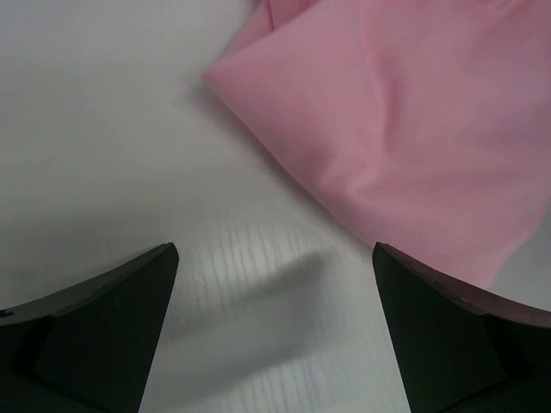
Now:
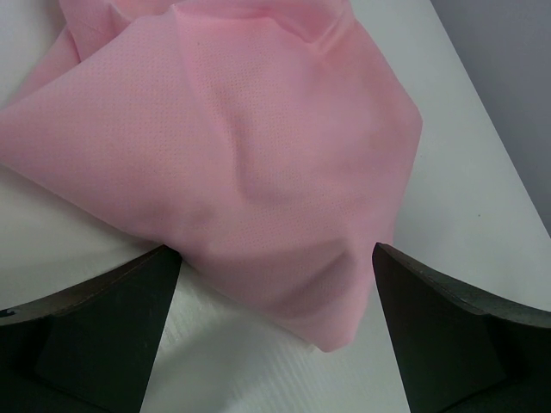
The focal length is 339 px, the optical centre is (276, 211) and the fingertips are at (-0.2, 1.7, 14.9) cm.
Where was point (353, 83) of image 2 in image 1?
[530, 49]
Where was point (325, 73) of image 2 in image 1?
[498, 37]
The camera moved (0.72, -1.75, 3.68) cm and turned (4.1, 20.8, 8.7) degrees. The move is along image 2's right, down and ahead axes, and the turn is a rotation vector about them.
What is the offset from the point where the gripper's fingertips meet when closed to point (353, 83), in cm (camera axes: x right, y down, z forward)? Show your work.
In image 1: (530, 49)
Lens distortion: small
Without the rotation = (530, 49) rotated by (-4.1, -20.8, -8.7) degrees = (350, 79)
Shift in y = 79 - 83 = -4 px, too small to triangulate
Depth by eye ≈ 18.5 cm
Right of the camera = (x - centre x) * depth / focal length = (353 - 276) * 18.5 / 339 = 4.2 cm
Down from the camera = (y - centre y) * depth / focal length = (83 - 211) * 18.5 / 339 = -7.0 cm
From the fingertips = (right, down, depth) - fingertips = (4.2, -7.0, 18.5) - (-0.2, 1.7, 14.9) = (4.4, -8.7, 3.6) cm
Would closing now pinch that exact spot? no
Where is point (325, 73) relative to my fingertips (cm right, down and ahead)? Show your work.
In image 1: (498, 37)
Lens distortion: small
Without the rotation = (498, 37) rotated by (-4.1, -20.8, -8.7) degrees = (326, 69)
Shift in y = 69 - 73 = -4 px, too small to triangulate
Depth by eye ≈ 17.5 cm
Right of the camera = (x - centre x) * depth / focal length = (325 - 276) * 17.5 / 339 = 2.5 cm
Down from the camera = (y - centre y) * depth / focal length = (73 - 211) * 17.5 / 339 = -7.1 cm
From the fingertips = (right, down, depth) - fingertips = (2.5, -7.1, 17.5) - (-0.2, 1.7, 14.9) = (2.7, -8.8, 2.6) cm
Would closing now pinch that exact spot? no
